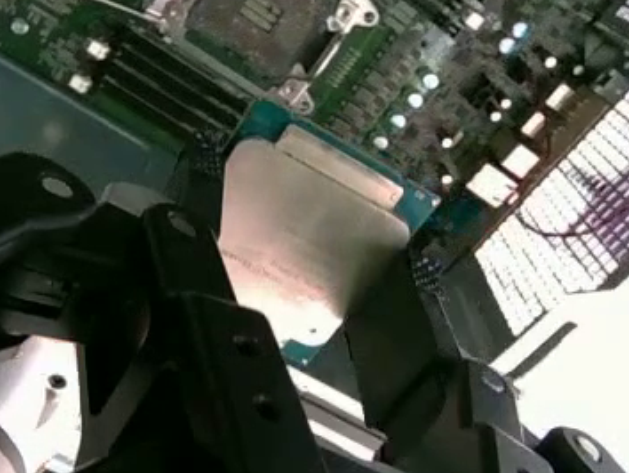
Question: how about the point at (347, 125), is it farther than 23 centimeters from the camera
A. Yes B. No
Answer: A

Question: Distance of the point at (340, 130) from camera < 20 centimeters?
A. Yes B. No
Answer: B

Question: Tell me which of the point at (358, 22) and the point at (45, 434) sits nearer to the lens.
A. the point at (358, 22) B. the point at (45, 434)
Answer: A

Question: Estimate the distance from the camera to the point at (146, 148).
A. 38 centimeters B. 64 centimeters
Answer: A

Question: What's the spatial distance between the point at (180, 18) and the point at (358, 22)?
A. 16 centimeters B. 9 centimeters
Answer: B

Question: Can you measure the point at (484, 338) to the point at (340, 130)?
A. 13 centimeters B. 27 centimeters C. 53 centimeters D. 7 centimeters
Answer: A

